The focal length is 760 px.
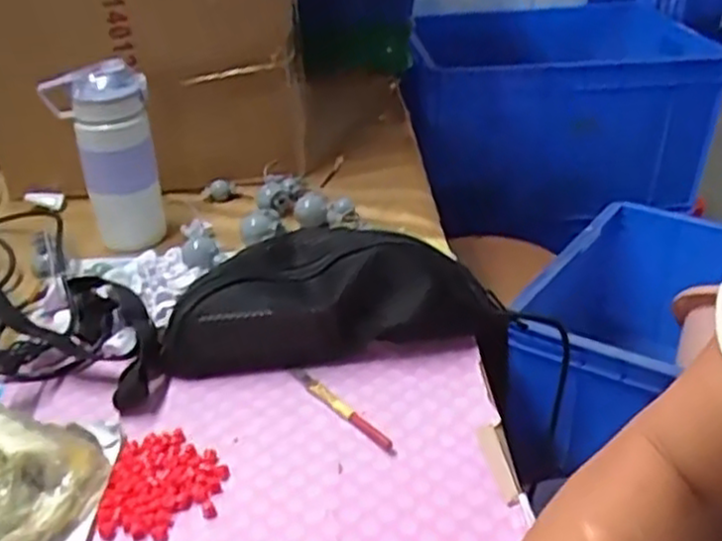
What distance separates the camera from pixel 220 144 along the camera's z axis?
3.208ft

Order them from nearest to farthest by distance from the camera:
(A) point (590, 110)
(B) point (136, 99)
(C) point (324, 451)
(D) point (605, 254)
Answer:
(C) point (324, 451), (B) point (136, 99), (D) point (605, 254), (A) point (590, 110)

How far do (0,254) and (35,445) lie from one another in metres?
0.459

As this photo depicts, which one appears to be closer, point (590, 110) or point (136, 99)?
point (136, 99)

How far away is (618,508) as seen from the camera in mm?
340

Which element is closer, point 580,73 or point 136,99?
point 136,99

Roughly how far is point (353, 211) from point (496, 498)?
1.442 ft

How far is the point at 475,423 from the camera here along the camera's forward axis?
1.864 ft

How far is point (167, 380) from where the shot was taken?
630mm

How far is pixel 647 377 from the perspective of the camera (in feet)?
2.926

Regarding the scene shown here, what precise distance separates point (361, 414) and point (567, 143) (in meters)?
1.156

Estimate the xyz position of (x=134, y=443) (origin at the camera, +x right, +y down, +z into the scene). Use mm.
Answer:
(-168, 128, 559)

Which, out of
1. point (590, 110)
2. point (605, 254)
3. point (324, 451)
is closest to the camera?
point (324, 451)

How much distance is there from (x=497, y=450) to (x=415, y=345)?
0.130 meters

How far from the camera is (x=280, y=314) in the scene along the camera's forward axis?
61.7 cm

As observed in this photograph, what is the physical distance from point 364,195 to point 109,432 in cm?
47.3

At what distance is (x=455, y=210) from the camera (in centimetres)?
141.6

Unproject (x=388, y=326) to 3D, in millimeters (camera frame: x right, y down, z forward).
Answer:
(22, 46, 627)

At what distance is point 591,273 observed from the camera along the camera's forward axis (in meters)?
1.276

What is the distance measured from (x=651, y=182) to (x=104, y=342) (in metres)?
1.396

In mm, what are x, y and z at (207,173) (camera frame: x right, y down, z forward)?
(-203, -128, 1005)

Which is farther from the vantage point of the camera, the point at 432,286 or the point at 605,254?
the point at 605,254

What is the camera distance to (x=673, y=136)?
5.716 feet
